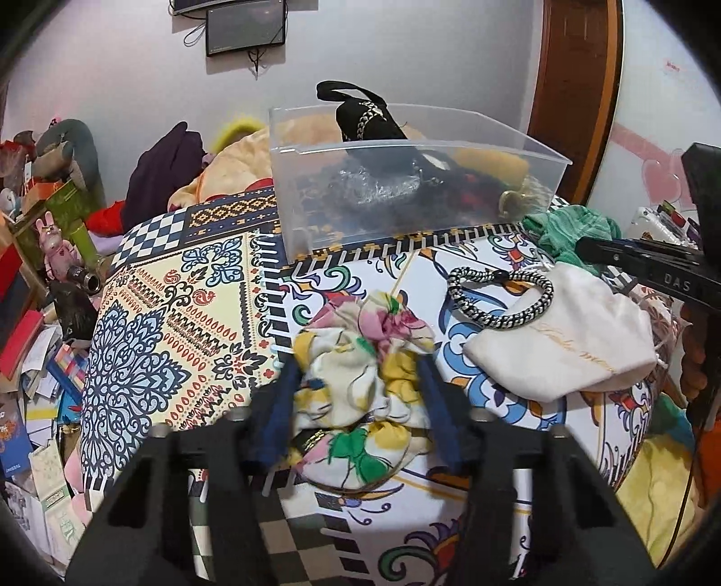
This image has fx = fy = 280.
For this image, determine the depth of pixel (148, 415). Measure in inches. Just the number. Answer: 3.9
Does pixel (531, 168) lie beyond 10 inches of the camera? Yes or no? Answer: No.
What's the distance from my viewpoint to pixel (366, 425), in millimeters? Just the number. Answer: 94
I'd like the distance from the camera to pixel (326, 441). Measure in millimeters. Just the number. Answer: 90
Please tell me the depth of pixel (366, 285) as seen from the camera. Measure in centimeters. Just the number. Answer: 16.6
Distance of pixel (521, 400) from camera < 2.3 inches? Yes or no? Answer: No.
